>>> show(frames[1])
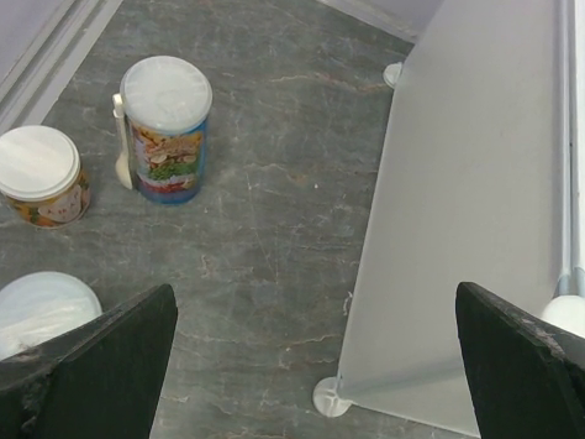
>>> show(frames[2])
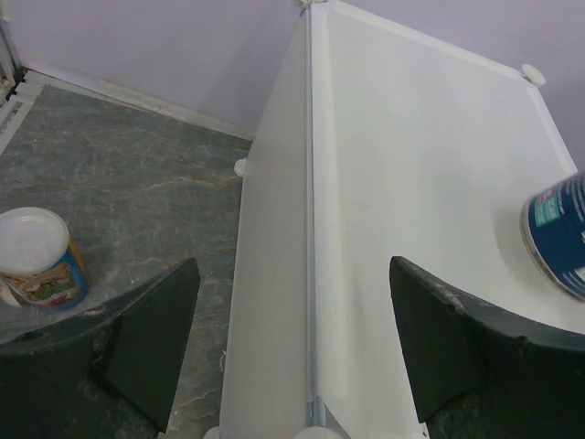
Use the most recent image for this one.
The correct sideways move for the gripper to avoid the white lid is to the right.
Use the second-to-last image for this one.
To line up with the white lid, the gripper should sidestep left.
